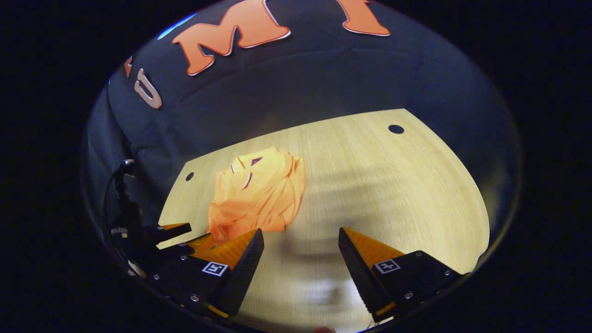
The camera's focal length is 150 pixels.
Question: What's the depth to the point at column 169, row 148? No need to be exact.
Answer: Maybe 55 cm.

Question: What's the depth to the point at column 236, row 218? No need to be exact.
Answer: Maybe 30 cm.

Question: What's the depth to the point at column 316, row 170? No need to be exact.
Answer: Maybe 35 cm.

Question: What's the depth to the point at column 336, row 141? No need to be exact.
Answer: Maybe 41 cm.

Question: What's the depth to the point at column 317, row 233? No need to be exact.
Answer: Maybe 24 cm.

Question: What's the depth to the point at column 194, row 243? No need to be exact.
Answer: Maybe 20 cm.

